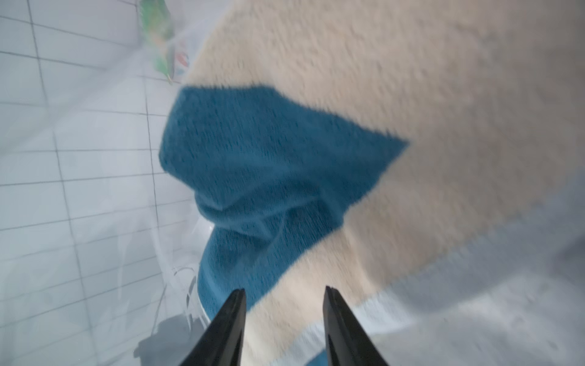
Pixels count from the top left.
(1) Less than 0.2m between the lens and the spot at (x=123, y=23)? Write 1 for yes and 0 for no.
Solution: 0
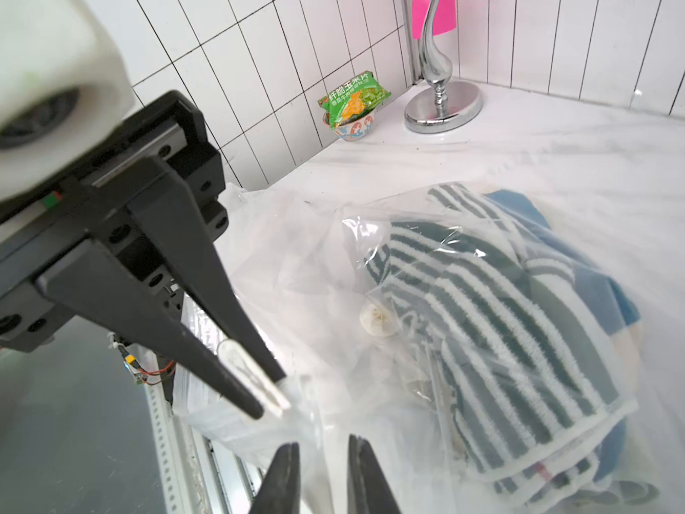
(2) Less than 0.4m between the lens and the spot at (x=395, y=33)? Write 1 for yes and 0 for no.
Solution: 0
